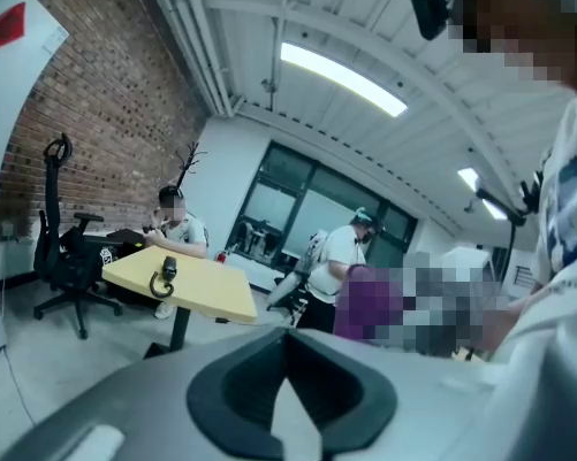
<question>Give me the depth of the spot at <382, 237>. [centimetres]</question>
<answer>338.0 centimetres</answer>
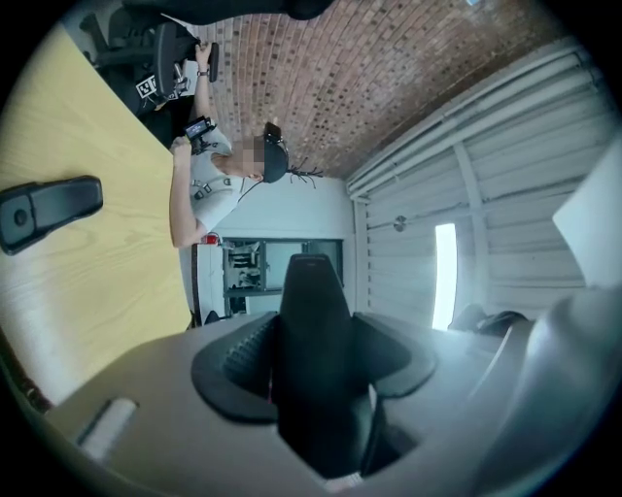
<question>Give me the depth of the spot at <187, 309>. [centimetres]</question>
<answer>45.1 centimetres</answer>
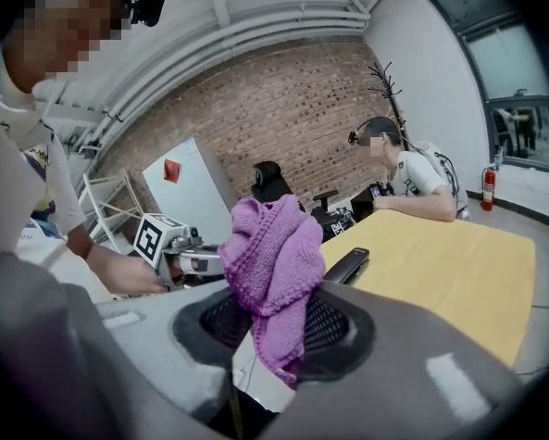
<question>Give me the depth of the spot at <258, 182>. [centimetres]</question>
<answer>99.1 centimetres</answer>
